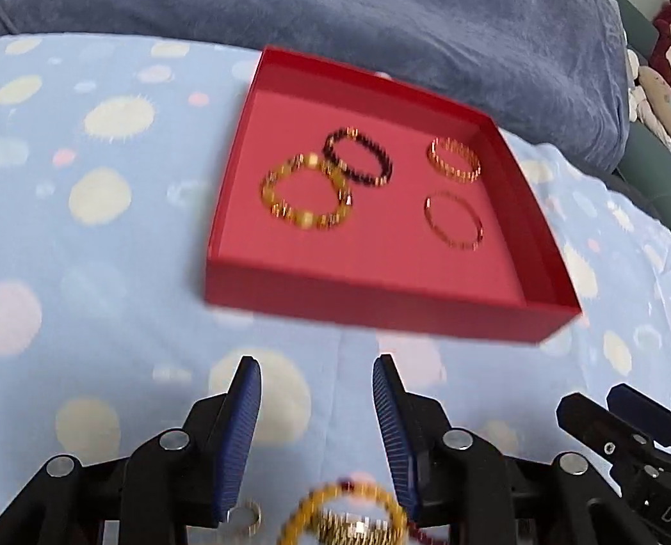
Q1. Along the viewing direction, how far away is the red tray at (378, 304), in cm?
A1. 20.9cm

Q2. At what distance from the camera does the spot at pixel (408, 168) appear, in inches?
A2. 13.7in

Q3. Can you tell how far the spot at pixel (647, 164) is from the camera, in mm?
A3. 996mm

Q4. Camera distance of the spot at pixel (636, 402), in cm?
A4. 16.9cm

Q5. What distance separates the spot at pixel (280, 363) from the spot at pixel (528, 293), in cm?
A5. 20.7cm

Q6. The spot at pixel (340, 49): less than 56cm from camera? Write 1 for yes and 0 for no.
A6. 0

